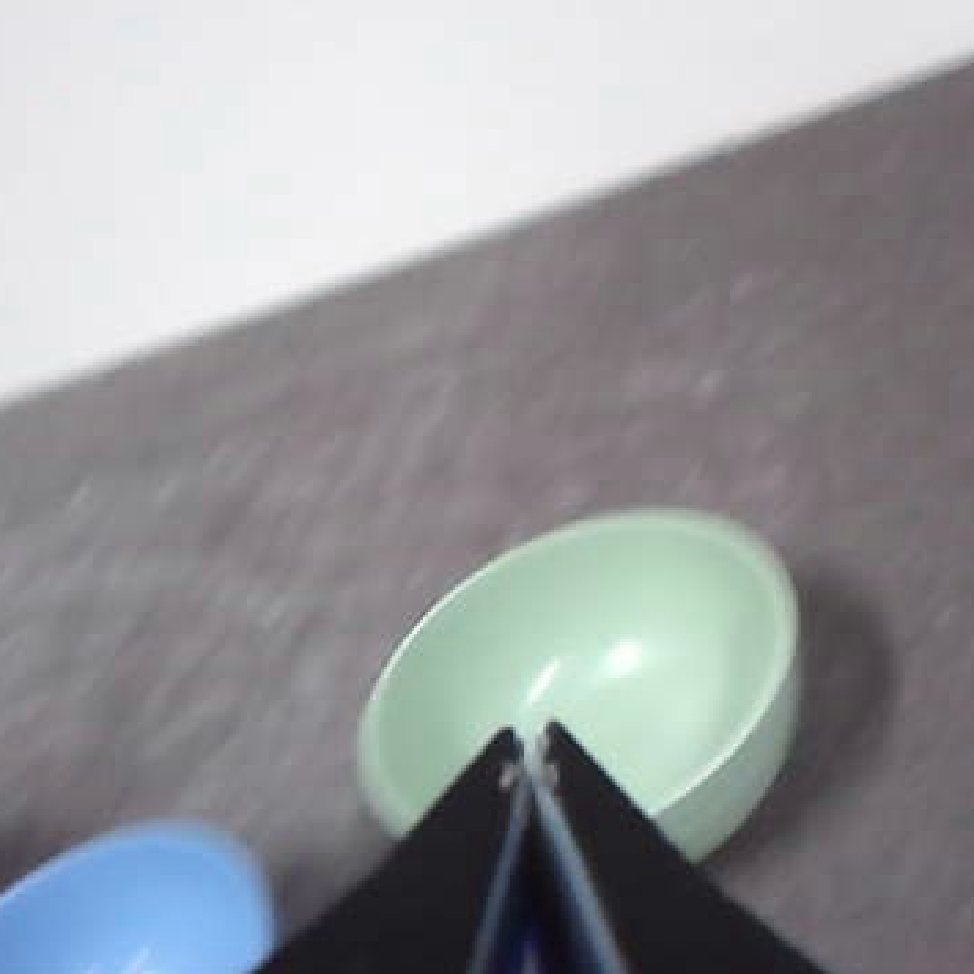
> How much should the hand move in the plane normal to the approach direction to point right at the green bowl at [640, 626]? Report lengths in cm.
It's 3.7 cm to the right and 11.2 cm down in the gripper's frame.
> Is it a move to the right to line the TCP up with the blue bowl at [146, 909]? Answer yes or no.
no
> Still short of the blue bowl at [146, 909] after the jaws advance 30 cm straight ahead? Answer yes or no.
no
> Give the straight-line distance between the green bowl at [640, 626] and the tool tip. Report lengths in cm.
roughly 28.5 cm
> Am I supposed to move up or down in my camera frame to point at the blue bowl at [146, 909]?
In the picture, down.
